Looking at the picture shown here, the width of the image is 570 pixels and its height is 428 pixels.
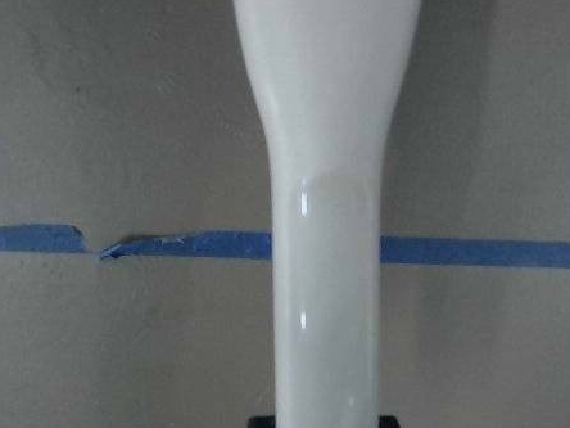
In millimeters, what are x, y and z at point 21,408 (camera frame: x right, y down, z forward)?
(-98, 72, 217)

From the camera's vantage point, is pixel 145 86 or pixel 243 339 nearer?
pixel 145 86

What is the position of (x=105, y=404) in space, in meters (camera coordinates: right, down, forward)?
(-0.067, 0.071, 0.219)

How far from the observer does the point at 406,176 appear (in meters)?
0.191

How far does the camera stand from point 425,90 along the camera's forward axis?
181 mm

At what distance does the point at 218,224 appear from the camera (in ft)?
0.637

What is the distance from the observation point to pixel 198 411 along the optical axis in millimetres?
223

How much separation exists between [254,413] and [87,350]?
66 mm

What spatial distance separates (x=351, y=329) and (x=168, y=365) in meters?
0.103

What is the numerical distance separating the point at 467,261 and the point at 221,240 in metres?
0.084

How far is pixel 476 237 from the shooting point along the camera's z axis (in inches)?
7.91

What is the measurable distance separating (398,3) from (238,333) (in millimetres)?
125

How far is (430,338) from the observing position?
21.5 centimetres

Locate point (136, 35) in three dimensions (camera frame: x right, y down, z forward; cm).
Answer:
(-4.2, -5.1, 17.1)

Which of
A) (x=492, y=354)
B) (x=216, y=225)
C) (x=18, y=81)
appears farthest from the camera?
(x=492, y=354)

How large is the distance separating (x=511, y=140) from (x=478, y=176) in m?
0.015

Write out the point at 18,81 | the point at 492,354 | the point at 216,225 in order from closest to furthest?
the point at 18,81
the point at 216,225
the point at 492,354

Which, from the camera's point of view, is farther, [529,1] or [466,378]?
[466,378]

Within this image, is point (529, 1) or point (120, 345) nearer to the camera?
point (529, 1)

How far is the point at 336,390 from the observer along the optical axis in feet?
0.434

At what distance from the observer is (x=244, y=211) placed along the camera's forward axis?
193 mm

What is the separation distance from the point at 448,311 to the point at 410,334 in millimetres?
16

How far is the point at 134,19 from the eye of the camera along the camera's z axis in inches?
6.67
